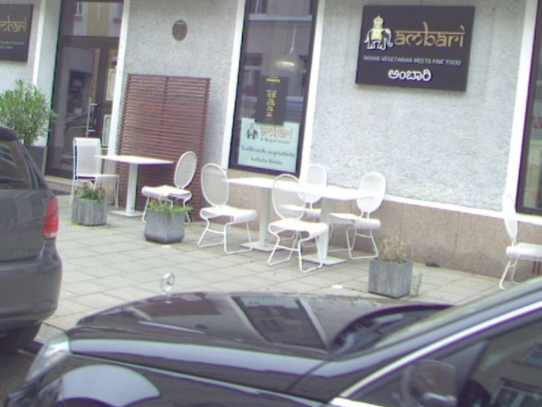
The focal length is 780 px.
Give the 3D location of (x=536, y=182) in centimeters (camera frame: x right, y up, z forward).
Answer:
(289, 23, 851)

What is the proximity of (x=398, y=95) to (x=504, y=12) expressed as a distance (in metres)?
1.48

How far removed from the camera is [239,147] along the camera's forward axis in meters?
10.4

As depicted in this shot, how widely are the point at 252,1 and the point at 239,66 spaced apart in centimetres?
85

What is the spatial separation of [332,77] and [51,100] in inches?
215

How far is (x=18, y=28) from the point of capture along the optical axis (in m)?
12.8

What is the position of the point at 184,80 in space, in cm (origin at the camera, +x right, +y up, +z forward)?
(-120, 165, 1076)

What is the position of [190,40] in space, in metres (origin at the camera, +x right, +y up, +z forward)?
(-1.13, 2.18, 10.73)

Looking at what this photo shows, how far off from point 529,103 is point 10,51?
27.8 feet

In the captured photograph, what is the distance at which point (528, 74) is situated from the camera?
324 inches

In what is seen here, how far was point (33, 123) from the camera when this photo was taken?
10255 millimetres

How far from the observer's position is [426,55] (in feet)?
28.5

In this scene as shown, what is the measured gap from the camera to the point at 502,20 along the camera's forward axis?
832cm

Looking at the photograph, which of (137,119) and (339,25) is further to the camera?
(137,119)

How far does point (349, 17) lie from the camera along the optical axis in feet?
30.6

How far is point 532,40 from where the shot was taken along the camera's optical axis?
26.8 feet

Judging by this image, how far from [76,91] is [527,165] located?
32.3 ft

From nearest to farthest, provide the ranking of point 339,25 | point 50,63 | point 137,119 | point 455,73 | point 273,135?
point 455,73 → point 339,25 → point 273,135 → point 137,119 → point 50,63

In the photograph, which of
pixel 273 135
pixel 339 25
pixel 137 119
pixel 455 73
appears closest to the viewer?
pixel 455 73

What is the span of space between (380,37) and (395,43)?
176 mm

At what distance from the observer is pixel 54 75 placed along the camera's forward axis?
1274 cm

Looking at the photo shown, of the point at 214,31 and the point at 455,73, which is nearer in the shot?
the point at 455,73

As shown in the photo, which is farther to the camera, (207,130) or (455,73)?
(207,130)
